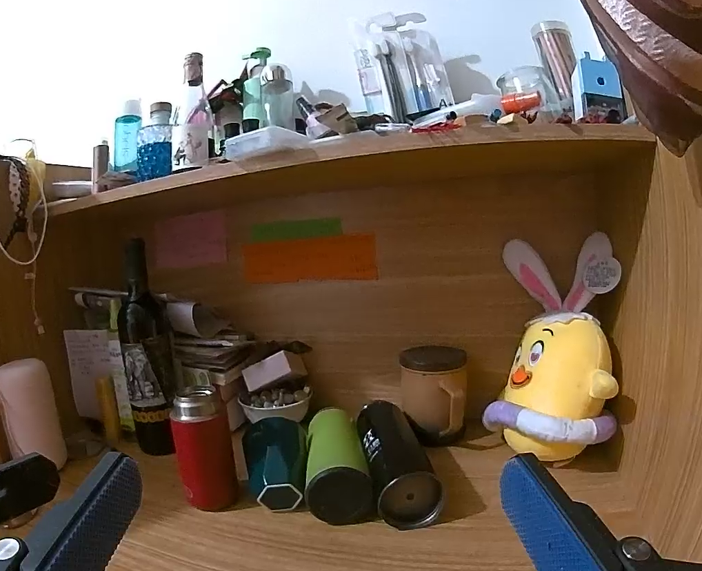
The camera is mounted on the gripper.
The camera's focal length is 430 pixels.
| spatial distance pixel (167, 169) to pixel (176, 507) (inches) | 15.8 |
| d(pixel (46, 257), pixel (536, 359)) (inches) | 27.3 |
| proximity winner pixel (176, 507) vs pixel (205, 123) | pixel (176, 507) |
